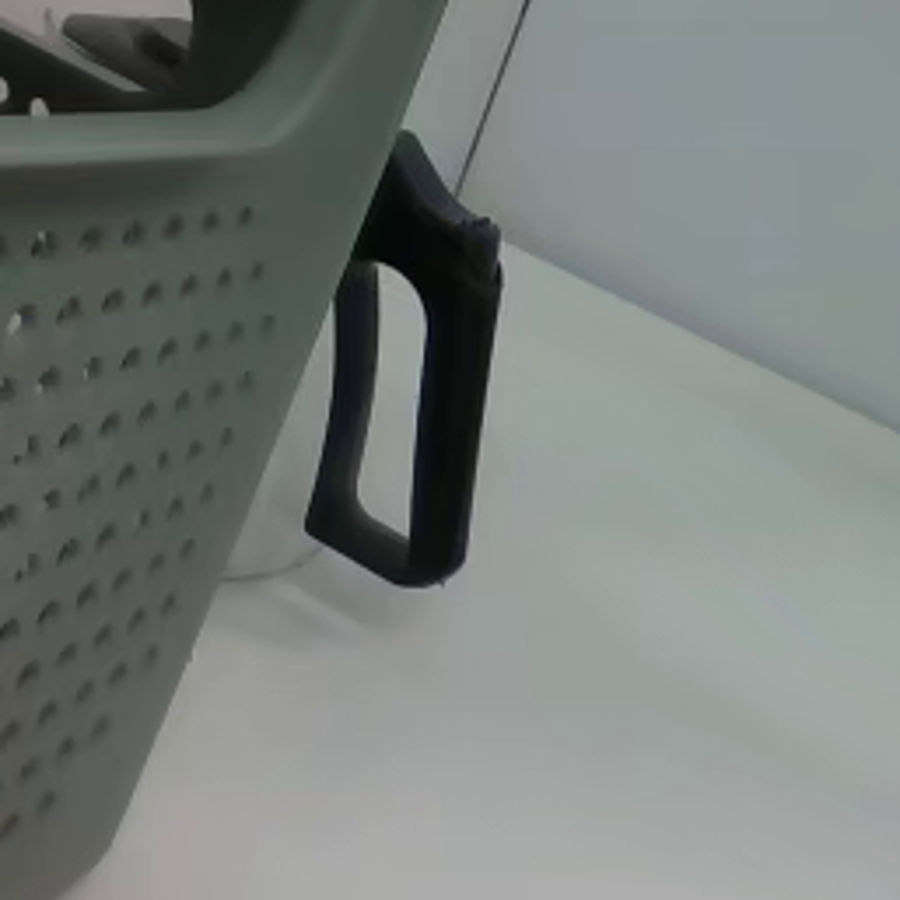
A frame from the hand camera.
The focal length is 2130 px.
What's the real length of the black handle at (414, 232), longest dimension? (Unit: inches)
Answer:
Around 4.0 in.
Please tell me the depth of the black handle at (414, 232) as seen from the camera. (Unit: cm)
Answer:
Around 49.8 cm.
